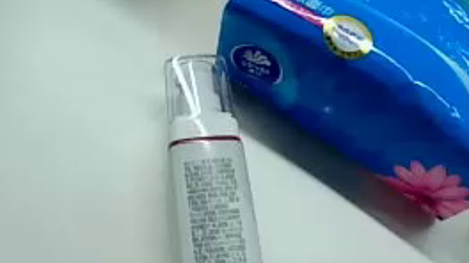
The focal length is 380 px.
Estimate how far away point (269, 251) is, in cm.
14.9
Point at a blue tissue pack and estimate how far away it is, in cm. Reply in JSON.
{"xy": [338, 32], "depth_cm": 12.9}
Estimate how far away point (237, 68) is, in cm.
16.2
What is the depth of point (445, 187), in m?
0.136
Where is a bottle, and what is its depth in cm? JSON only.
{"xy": [212, 205], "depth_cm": 12.3}
